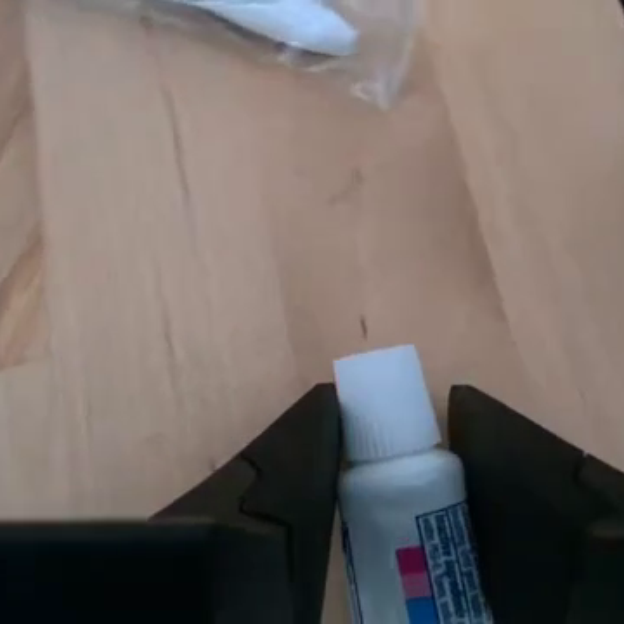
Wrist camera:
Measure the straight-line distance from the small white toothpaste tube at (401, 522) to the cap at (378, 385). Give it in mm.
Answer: 20 millimetres.
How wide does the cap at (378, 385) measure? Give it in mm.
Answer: 14 millimetres.
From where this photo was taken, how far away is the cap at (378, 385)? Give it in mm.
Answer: 86 millimetres.
